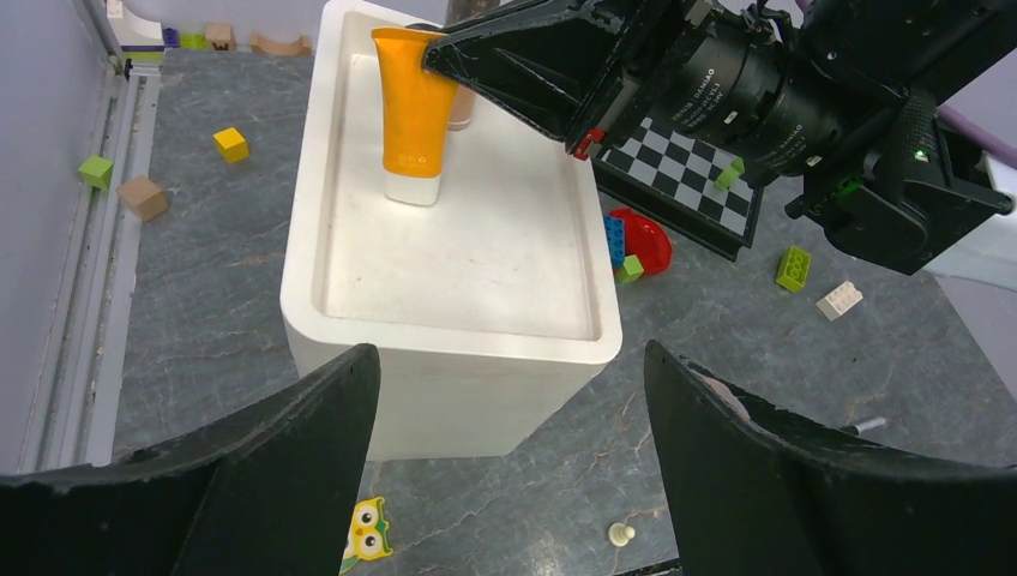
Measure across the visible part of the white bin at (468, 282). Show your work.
Real size ≈ 19.3 cm
Edges: (292, 219), (608, 266)
Size in pixels = √((608 - 292)² + (266 - 219)²) = 319 px
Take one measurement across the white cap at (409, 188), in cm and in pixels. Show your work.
Real size ≈ 3.4 cm
Edges: (383, 186), (438, 191)
Size in pixels = √((438 - 383)² + (191 - 186)²) = 55 px
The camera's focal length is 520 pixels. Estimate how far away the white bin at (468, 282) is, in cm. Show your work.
Distance = focal length × real size / size in pixels = 520 × 19.3 / 319 = 31.5 cm
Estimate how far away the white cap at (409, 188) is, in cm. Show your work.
Distance = focal length × real size / size in pixels = 520 × 3.4 / 55 = 32.1 cm
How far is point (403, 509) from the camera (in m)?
0.470
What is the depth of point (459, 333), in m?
0.278
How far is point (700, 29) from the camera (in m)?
0.202
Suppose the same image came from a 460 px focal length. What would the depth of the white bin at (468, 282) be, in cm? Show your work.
Distance = focal length × real size / size in pixels = 460 × 19.3 / 319 = 27.8 cm
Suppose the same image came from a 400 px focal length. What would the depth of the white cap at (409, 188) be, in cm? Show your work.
Distance = focal length × real size / size in pixels = 400 × 3.4 / 55 = 24.7 cm
